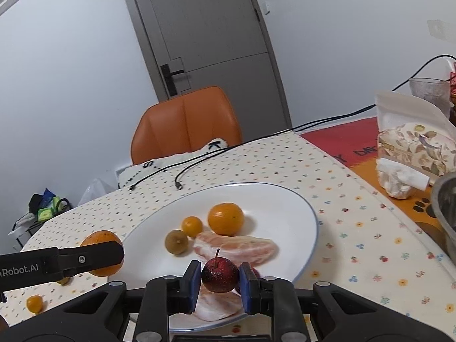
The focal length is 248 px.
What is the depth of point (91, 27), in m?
1.234
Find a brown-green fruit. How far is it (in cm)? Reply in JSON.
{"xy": [176, 242], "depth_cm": 26.3}
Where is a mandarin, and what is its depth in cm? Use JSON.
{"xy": [225, 218], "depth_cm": 26.0}
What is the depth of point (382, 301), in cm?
15.1
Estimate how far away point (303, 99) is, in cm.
140.6
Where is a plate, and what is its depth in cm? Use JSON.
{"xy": [294, 204], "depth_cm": 24.2}
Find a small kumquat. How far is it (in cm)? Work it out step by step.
Location: (192, 226)
Opposite edges: (184, 232), (199, 218)
Apparent size = √((199 - 184)² + (232 - 218)²) = 21 px
Physical size ≈ 2.4 cm
Depth = focal length · physical size / apparent size = 248 · 2.4 / 21 = 28.3 cm
